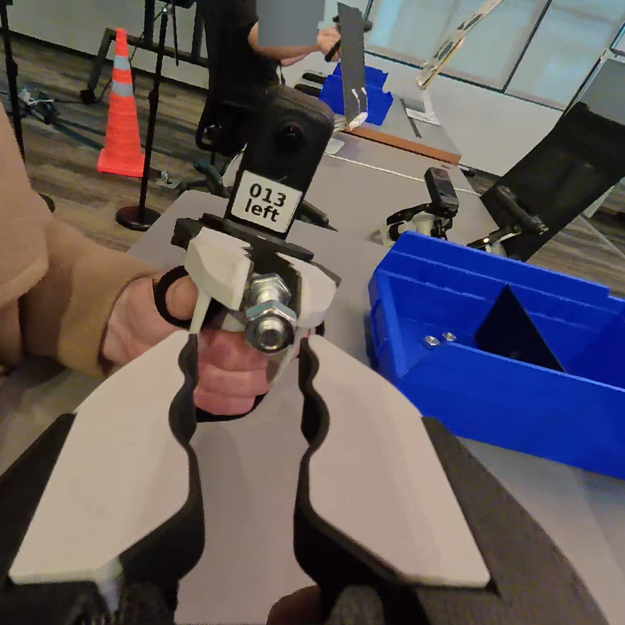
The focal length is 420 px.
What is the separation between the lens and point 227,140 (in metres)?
2.261

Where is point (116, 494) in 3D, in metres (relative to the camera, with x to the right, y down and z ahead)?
(-0.035, 0.032, 0.067)

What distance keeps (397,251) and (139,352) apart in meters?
0.334

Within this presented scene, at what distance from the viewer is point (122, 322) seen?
0.294m

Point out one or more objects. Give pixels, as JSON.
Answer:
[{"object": "grey tabletop", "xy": [554, 531]}]

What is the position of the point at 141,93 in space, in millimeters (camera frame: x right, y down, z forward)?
(-1645, -2043, 4108)

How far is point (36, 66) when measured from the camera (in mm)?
3859

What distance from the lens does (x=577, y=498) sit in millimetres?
391

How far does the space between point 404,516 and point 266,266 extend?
0.554 feet

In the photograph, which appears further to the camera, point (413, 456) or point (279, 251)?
point (279, 251)

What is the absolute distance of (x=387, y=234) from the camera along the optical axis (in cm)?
95.5

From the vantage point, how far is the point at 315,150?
0.876ft

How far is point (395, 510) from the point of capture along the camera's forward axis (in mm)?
73

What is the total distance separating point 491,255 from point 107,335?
0.423 meters

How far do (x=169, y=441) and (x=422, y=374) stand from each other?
0.984ft

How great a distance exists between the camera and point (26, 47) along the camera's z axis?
4.250m
